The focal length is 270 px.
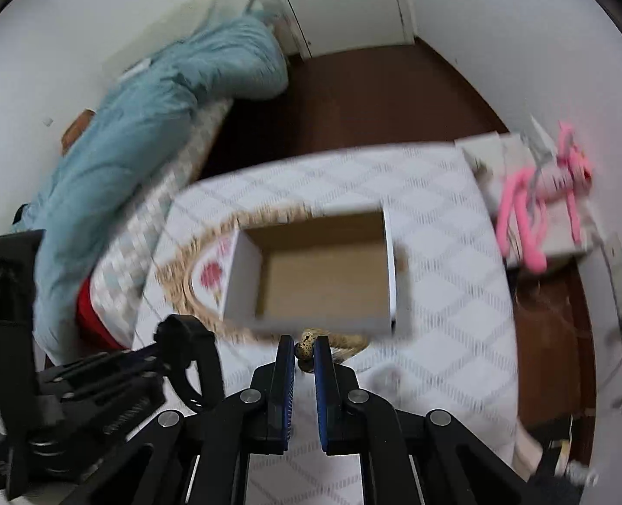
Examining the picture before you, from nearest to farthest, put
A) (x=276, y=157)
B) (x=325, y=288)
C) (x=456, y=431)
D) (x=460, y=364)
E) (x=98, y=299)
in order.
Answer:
(x=456, y=431)
(x=460, y=364)
(x=325, y=288)
(x=98, y=299)
(x=276, y=157)

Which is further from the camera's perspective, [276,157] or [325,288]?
[276,157]

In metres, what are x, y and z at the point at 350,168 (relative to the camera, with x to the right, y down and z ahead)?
(0.064, -0.135, 0.411)

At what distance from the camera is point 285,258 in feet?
1.185

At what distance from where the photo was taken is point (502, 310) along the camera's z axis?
248 mm

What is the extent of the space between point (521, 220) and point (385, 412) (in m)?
0.672

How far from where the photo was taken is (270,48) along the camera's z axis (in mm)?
1051

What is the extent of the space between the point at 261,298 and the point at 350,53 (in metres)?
2.117

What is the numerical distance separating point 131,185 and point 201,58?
19.51 inches

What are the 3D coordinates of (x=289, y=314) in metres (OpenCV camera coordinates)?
(-0.026, 0.076, 0.322)

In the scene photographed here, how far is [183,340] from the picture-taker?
0.516 ft

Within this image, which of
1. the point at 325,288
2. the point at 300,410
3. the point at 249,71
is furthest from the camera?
the point at 249,71

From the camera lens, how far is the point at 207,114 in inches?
28.47

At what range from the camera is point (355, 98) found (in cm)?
126.7

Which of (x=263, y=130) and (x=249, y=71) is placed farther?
(x=263, y=130)

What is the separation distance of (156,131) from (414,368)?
2.199ft

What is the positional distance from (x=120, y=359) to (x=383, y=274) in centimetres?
28.2

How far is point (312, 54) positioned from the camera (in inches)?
69.00

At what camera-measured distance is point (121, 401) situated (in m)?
0.080

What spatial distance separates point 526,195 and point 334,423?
0.764 metres

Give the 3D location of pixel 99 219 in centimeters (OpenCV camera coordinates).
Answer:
(-44.2, -8.1, 43.1)

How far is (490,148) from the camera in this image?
0.626 metres

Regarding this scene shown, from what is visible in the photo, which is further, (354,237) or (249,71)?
(249,71)
